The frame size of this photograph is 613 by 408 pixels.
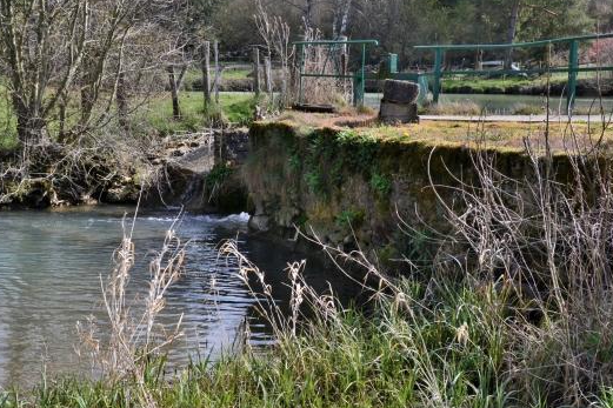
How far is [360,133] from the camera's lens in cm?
1304

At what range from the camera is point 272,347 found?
8.01 meters

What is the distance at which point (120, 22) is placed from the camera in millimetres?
21122

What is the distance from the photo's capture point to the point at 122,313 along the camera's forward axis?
5.84 metres

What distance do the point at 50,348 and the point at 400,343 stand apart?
3.82m

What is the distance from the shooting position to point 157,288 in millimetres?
5549

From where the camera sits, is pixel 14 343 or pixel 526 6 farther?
pixel 526 6

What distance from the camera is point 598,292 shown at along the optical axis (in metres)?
6.14

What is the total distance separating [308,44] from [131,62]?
18.3ft

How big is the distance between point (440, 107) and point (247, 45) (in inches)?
981

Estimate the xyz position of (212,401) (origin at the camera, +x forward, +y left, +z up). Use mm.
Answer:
(5516, 572, -1200)

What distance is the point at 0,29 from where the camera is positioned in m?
20.4

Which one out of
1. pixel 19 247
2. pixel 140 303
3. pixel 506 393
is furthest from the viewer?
pixel 19 247

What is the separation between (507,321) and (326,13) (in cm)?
3809

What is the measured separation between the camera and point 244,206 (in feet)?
65.5

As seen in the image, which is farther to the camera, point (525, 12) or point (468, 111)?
point (525, 12)

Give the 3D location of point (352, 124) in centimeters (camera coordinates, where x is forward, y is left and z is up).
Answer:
(1441, -72, 126)

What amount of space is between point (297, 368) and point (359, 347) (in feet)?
1.65

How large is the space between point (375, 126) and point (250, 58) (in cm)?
2746

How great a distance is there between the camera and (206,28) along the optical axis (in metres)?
28.1

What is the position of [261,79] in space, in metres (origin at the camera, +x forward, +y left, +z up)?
(31.60, 1.55, 4.31)

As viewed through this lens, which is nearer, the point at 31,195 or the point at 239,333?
the point at 239,333

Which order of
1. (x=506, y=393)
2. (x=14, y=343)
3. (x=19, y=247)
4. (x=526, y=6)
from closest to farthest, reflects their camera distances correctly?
(x=506, y=393) → (x=14, y=343) → (x=19, y=247) → (x=526, y=6)
